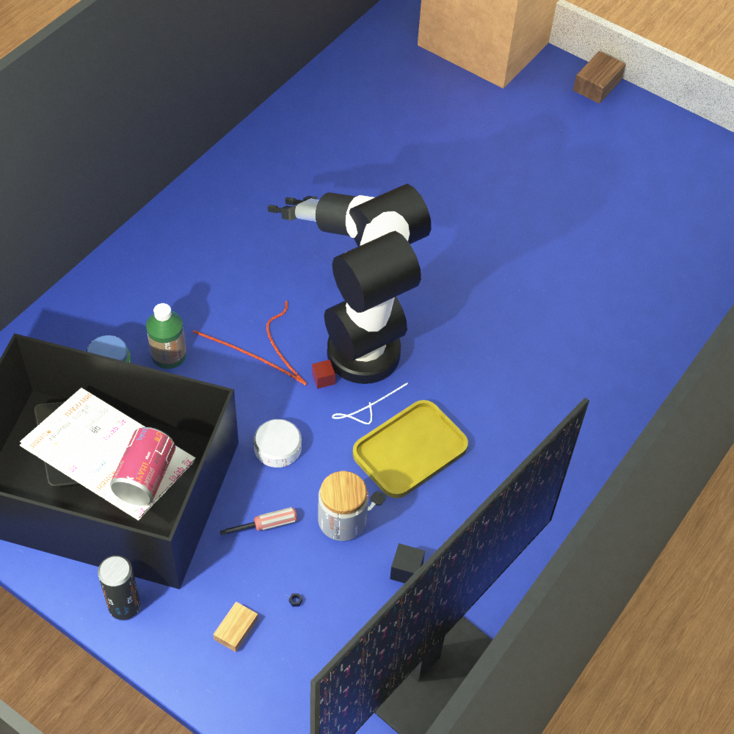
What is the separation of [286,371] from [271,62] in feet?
2.496

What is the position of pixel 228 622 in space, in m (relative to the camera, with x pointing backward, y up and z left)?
(-2.075, -0.414, 0.224)

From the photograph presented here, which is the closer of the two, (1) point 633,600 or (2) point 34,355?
(2) point 34,355

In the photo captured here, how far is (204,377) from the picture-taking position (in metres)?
2.379

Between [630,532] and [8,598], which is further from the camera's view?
[8,598]

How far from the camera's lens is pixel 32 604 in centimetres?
210.4

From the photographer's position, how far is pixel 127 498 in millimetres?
2065

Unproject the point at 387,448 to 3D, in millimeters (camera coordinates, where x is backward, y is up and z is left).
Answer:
(-2300, -147, -36)

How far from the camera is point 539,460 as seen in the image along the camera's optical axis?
69.27 inches

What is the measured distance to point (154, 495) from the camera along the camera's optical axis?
205.4cm

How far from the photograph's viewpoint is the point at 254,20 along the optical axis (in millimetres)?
2611

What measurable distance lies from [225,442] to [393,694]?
51.1 cm

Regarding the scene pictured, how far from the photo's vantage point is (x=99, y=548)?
2.087 meters

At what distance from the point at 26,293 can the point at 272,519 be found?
67.5 cm

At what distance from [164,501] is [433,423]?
19.82 inches

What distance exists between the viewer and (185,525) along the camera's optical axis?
6.750 ft

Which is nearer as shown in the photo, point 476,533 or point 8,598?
point 476,533
